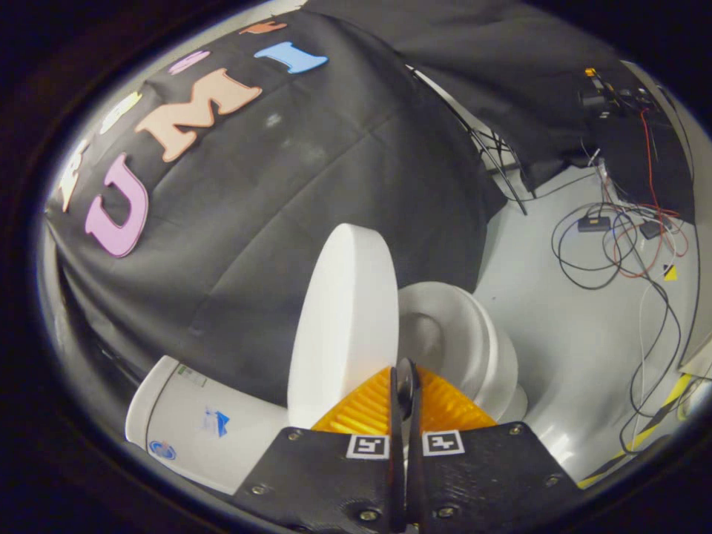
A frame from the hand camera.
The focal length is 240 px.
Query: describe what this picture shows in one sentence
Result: A fisheye view from a gripper with orange fingertips, facing rounded white objects in front of black fabric decorated with colourful letters, with loose cables on a pale floor to the right.
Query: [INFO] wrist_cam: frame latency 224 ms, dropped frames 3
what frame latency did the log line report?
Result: 224 ms
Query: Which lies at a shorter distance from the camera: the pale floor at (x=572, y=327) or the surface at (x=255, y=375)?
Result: pale floor at (x=572, y=327)
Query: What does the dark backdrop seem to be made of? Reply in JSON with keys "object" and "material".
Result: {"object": "dark backdrop", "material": "fabric"}
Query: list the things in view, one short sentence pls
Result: I can see a gripper with orange fingers, white rounded objects, coloured letters, black fabric, cables and yellow-black striped tape.
